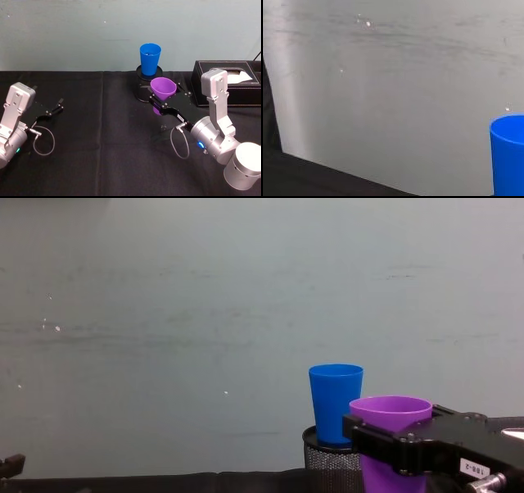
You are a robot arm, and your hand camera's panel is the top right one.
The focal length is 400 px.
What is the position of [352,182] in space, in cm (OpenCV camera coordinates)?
(-5.9, 12.3, 56.9)

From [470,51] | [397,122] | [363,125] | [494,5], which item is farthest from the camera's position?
[363,125]

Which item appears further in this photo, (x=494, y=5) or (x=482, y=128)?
(x=482, y=128)

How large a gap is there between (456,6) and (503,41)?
0.364 ft

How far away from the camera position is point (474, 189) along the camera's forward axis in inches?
32.61

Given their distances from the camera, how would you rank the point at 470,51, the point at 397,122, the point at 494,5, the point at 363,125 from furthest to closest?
1. the point at 363,125
2. the point at 397,122
3. the point at 470,51
4. the point at 494,5

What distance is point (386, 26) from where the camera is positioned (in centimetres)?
83.9

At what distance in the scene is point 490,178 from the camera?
31.41 inches

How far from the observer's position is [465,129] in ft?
2.622

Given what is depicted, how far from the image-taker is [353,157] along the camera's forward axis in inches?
39.59

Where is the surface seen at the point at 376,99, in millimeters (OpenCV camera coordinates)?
(-38, 5, 908)

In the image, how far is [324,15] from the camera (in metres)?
0.925

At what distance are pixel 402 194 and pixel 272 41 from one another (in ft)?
2.178

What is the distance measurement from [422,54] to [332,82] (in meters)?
0.266

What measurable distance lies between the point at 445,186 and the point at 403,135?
0.149m

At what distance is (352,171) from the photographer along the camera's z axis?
1.025 meters

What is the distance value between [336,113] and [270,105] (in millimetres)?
161

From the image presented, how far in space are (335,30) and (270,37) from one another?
0.221 metres

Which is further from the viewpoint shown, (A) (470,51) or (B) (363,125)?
(B) (363,125)

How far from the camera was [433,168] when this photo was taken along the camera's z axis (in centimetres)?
87.5

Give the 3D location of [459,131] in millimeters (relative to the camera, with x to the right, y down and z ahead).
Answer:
(137, 70, 808)

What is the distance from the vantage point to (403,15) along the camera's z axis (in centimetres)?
81.0

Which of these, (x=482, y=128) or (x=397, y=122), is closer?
(x=482, y=128)
